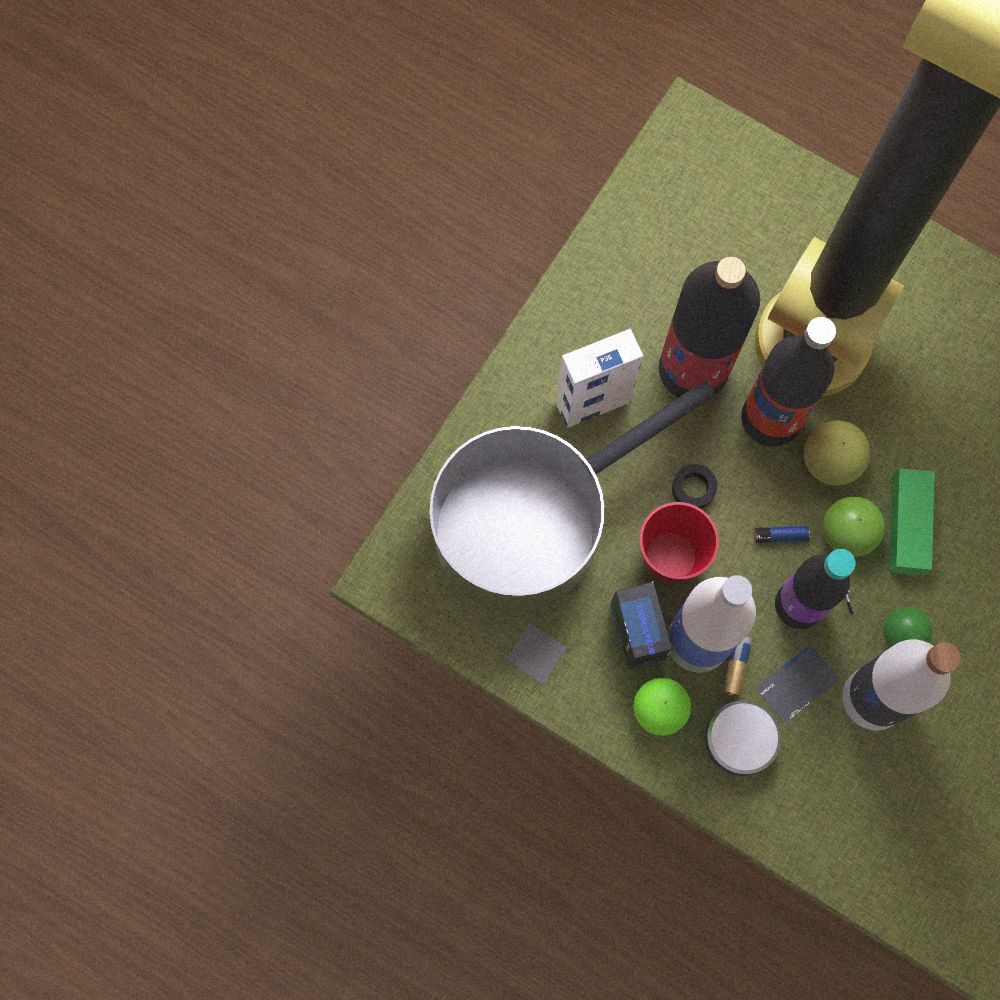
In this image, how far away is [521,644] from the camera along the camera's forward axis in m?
1.914

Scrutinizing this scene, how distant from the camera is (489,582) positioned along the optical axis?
1.931 meters

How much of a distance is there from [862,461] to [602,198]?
478 mm

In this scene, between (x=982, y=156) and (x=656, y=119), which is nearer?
(x=656, y=119)

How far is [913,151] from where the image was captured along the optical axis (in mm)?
1517

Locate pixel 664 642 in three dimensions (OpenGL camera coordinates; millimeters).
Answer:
(188, -163, -1837)

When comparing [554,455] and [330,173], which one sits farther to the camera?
[330,173]

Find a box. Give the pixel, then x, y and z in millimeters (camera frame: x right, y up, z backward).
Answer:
[598, 378], at (113, 139, -1842)

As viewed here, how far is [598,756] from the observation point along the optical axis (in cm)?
188.3

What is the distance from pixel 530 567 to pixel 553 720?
0.185 meters

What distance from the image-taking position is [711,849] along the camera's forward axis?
8.119ft

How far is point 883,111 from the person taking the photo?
2.801 m

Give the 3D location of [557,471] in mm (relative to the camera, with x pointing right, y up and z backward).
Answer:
(70, 35, -1967)

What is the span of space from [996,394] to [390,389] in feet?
3.395

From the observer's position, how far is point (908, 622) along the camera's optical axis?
1872mm

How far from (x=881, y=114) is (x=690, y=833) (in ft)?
4.205

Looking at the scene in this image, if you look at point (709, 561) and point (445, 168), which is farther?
point (445, 168)

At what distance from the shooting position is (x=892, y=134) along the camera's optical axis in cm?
153.3
